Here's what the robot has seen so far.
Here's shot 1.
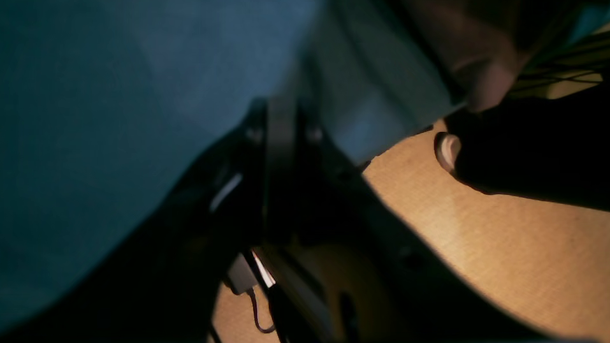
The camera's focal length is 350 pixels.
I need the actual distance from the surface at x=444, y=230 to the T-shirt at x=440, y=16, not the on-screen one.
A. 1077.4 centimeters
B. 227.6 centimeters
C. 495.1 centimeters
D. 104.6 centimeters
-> D. 104.6 centimeters
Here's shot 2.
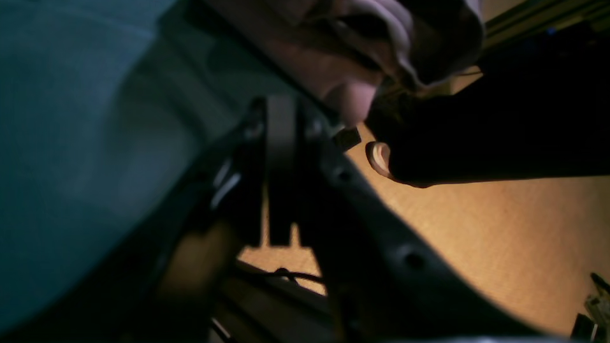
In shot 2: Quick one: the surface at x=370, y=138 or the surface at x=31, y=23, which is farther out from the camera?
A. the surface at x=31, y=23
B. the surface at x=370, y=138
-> B. the surface at x=370, y=138
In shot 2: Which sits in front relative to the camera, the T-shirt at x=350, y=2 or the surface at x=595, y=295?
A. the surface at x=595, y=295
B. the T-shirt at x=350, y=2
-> B. the T-shirt at x=350, y=2
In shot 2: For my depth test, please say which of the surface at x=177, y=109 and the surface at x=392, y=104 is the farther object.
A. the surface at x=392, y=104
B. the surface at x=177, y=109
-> A. the surface at x=392, y=104
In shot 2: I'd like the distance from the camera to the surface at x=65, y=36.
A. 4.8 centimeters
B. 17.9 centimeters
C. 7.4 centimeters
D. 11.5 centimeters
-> B. 17.9 centimeters
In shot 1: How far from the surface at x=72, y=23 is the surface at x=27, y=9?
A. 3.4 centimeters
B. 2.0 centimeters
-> B. 2.0 centimeters
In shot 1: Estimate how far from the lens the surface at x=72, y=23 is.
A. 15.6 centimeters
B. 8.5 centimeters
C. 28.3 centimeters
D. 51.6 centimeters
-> A. 15.6 centimeters
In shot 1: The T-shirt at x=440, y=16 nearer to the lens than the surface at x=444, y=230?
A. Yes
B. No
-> A. Yes
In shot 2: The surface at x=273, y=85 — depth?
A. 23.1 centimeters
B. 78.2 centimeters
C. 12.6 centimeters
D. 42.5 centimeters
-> A. 23.1 centimeters
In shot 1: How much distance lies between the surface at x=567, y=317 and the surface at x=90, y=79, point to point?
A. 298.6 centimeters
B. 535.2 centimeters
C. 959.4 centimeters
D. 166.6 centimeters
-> D. 166.6 centimeters
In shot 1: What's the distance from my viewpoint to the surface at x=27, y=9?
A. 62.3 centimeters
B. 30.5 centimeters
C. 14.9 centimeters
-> C. 14.9 centimeters
